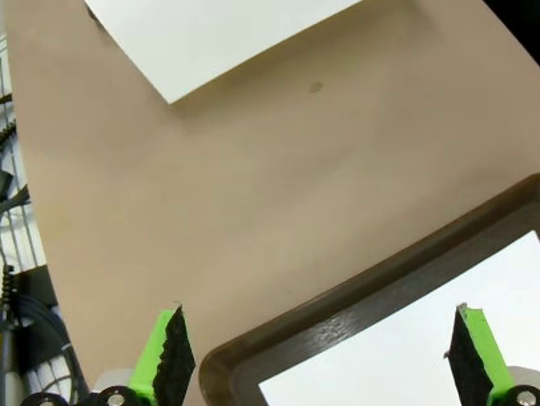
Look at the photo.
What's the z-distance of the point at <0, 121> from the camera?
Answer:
76.1cm.
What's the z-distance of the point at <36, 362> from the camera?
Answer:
60.7cm.
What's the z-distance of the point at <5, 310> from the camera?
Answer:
60.9cm.
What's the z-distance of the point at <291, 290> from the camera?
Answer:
45.0cm.
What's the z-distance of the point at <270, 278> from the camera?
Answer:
45.6cm.
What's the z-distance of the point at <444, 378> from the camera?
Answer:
39.3cm.
